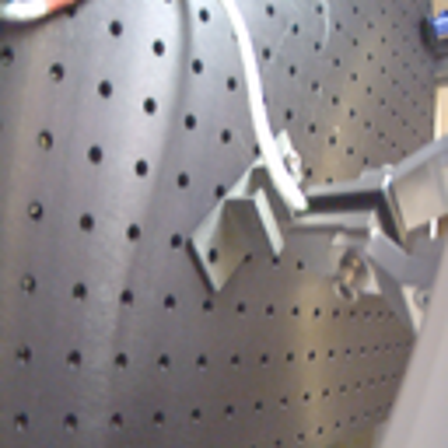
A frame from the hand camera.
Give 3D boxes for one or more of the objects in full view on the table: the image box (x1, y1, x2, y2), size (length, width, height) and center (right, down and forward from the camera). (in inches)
gray metal angle bracket: [189, 158, 290, 290], [2.2, 1.2, 1.2], [0.5, 0.1, 8.1] in

